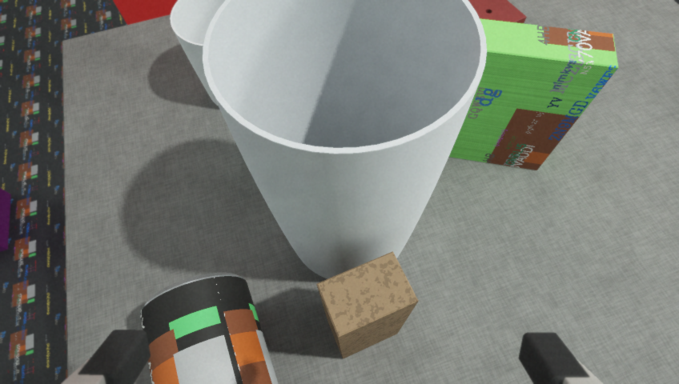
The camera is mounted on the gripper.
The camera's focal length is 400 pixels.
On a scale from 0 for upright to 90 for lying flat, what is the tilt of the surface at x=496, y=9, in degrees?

90°

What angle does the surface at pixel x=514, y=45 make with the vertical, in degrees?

90°

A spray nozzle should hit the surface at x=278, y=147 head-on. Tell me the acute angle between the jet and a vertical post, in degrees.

90°

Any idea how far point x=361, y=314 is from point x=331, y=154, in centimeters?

10.0 centimetres

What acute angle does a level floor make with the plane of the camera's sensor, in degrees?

28°

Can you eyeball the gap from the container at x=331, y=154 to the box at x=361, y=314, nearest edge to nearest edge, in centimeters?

1.1 centimetres

